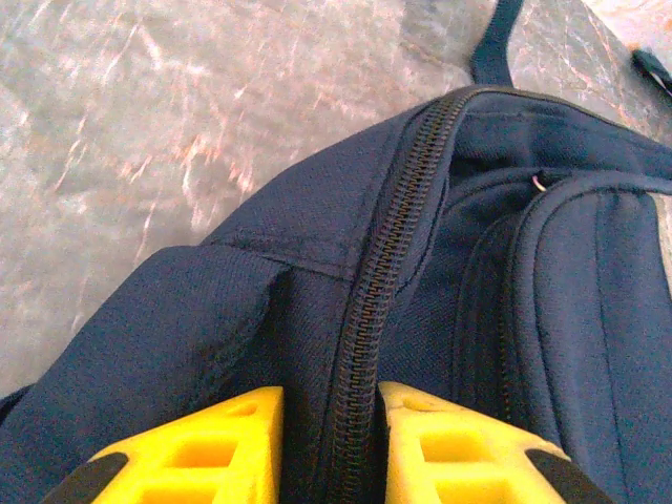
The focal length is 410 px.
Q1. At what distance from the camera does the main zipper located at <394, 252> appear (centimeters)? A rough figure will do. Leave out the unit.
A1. 8

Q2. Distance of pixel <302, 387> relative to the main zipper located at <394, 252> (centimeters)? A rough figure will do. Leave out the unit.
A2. 3

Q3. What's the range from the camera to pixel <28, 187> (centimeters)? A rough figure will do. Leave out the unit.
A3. 11

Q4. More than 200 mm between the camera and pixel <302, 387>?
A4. No.

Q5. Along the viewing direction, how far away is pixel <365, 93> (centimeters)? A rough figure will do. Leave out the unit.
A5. 16

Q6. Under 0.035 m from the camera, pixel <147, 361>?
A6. No.

